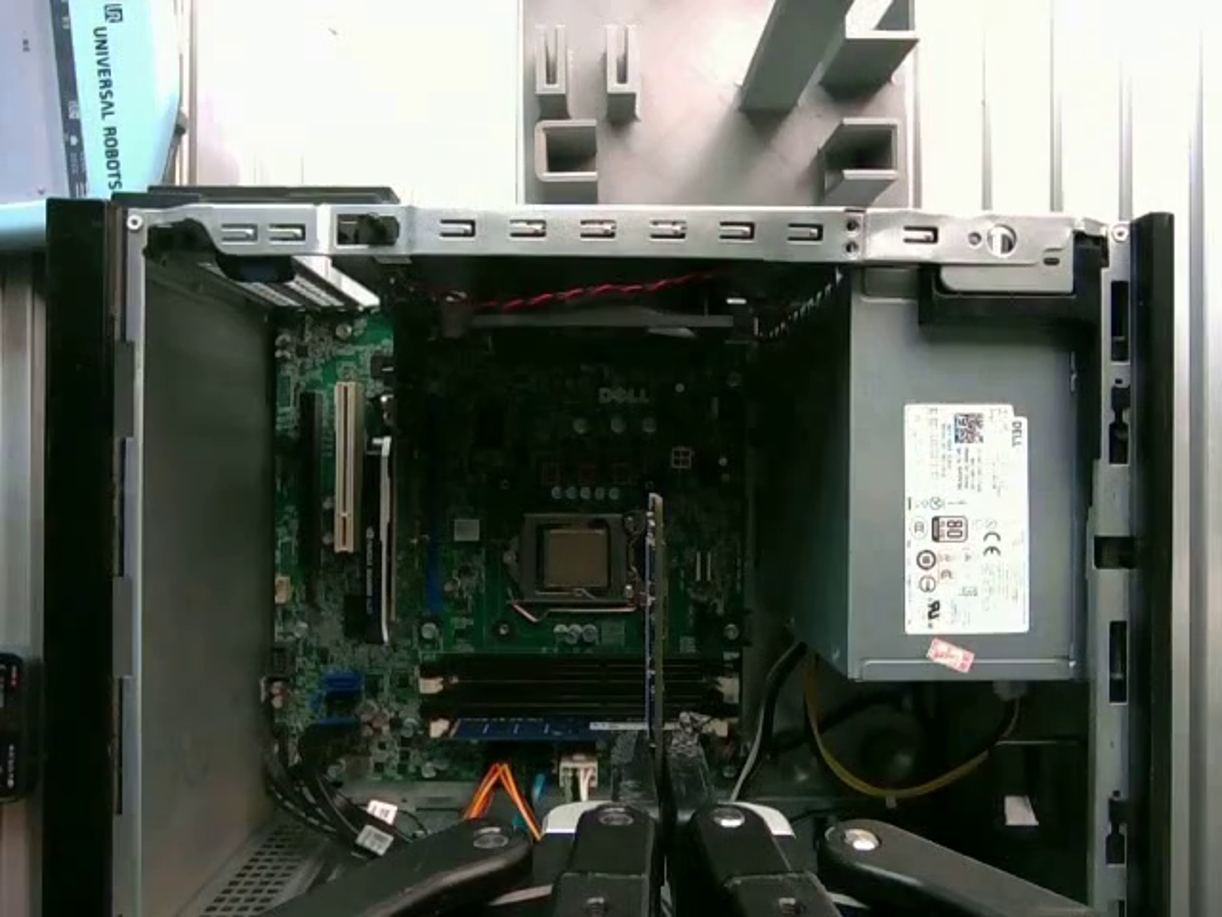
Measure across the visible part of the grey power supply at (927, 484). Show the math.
Physical size ≈ 12.0 cm
Edges: (927, 323), (927, 679)
Size in pixels = 679 - 323 = 356 px
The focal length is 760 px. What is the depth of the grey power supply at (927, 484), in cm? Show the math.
Distance = focal length · physical size / size in pixels = 760 · 12.0 / 356 = 25.6 cm
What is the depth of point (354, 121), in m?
0.41
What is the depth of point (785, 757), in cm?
40.5
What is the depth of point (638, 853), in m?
0.11
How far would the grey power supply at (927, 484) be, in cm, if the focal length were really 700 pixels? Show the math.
Distance = focal length · physical size / size in pixels = 700 · 12.0 / 356 = 23.6 cm
